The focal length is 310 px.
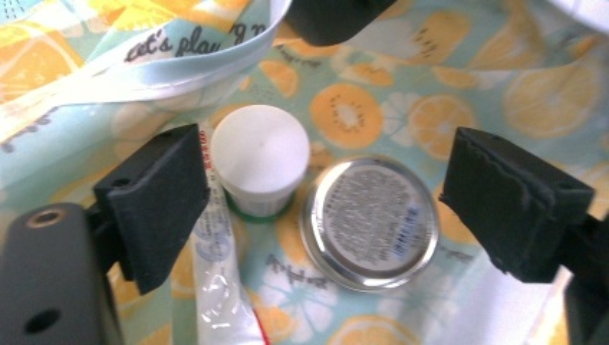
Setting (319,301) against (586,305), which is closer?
(586,305)

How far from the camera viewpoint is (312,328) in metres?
0.153

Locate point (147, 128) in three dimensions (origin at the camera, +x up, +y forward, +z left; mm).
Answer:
(12, 84, 43)

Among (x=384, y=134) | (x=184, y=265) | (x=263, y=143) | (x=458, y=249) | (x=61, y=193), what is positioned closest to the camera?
(x=61, y=193)

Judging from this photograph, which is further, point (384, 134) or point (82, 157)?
point (384, 134)

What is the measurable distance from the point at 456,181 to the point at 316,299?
0.318ft

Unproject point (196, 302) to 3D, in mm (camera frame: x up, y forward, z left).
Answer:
(-61, 147, 51)

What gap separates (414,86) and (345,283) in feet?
0.471

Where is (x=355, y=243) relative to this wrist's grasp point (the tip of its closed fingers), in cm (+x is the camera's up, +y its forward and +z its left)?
(-3.9, 4.2, -2.0)

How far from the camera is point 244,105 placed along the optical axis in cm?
19.6

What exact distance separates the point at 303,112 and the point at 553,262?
0.503 ft

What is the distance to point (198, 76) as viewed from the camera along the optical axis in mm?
79

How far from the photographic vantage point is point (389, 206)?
0.522 feet

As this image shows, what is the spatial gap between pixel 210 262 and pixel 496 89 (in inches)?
8.36

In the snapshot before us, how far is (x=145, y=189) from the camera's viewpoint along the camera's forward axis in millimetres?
69

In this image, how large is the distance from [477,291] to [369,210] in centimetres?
7.9

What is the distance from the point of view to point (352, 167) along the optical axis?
165 mm

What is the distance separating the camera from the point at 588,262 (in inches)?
2.42

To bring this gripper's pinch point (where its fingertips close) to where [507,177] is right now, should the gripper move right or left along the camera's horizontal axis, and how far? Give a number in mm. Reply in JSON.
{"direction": "right", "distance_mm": 44}

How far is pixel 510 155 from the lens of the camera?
0.259ft

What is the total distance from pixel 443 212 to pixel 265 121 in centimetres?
12.1

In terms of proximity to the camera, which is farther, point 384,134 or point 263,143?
point 384,134

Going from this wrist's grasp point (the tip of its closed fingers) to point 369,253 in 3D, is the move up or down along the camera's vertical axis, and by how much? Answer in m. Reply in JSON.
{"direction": "down", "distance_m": 0.043}

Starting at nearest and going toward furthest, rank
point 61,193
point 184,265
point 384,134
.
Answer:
point 61,193
point 184,265
point 384,134

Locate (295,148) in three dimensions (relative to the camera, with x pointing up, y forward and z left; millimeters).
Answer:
(10, 130, 4)

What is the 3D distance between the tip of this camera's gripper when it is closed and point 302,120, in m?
0.094

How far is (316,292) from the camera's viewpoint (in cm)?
15.9
